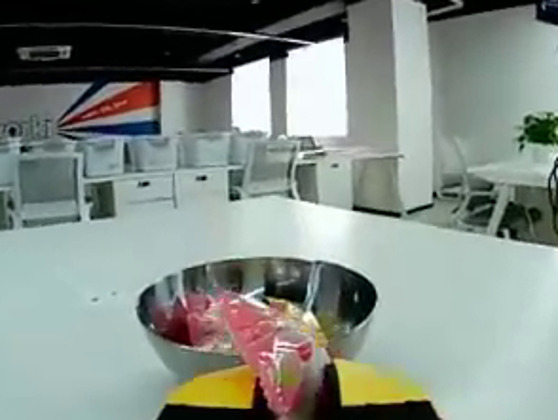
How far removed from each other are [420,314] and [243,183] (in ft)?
7.939

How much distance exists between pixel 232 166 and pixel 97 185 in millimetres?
943

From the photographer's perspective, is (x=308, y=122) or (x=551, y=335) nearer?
(x=551, y=335)

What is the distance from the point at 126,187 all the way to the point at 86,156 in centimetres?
31.3

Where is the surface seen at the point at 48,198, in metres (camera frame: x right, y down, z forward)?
(-1.358, -0.038, 2.078)

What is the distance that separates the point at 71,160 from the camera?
2084 millimetres

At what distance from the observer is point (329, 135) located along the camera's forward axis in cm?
559.9

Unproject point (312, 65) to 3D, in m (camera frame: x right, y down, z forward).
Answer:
(0.492, -2.165, 5.742)

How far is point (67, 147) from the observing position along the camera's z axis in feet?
6.886

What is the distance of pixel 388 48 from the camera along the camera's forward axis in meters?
4.063

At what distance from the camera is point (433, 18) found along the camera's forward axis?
15.425 ft

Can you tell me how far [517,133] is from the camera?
4048 mm

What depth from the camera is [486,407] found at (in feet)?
0.884

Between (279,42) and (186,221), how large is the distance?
551.4cm

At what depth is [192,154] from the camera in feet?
8.626

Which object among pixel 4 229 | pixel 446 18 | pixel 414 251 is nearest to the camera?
pixel 414 251

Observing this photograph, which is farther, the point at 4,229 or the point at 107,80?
the point at 107,80

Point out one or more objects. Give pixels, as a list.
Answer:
- pink marshmallow packet (276, 367)
- steel bowl (257, 301)
